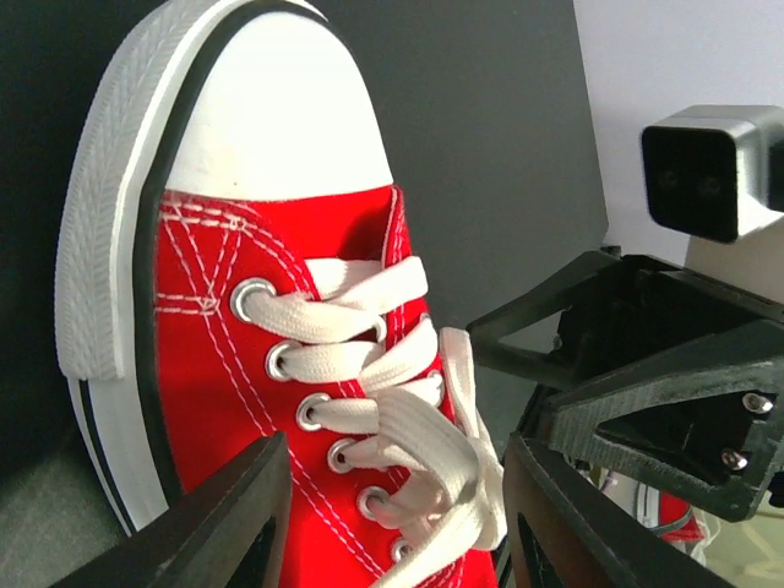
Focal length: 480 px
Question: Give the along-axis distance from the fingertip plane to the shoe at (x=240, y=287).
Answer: I'd say 1.7 cm.

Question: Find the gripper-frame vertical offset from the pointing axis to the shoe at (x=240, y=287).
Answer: Go 3.1 cm up.

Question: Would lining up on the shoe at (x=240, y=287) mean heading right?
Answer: No.

